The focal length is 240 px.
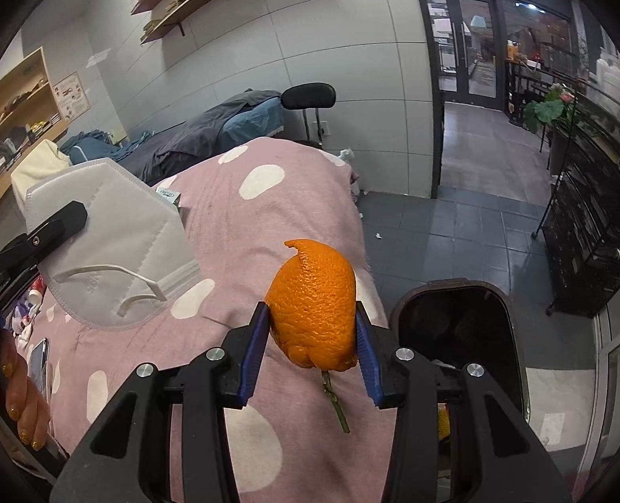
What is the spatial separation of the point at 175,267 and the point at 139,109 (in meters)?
2.583

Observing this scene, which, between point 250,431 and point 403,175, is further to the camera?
point 403,175

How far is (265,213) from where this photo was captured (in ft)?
0.913

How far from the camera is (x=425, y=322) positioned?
0.420 metres

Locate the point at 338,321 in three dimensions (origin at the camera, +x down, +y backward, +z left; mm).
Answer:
(29, -99, -12)

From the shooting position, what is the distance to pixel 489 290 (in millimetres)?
319

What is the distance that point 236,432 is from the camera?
0.116 metres

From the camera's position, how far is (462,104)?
9.307 ft

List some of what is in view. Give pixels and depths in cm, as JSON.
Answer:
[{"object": "pink spotted bed", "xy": [270, 214], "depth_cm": 27.4}, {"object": "open black bin", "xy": [457, 329], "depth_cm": 42.1}]

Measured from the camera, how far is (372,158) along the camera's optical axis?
4.103ft

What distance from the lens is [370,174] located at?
4.368 ft

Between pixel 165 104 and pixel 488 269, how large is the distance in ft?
8.082

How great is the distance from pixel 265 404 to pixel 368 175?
1.380 metres

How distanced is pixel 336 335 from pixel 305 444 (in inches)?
3.33

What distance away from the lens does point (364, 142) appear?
3.924 feet

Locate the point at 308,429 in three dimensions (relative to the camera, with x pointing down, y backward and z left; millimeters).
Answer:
(108, -119, 1)

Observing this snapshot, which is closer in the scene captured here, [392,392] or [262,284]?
[392,392]

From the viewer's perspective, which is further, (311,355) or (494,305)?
(494,305)
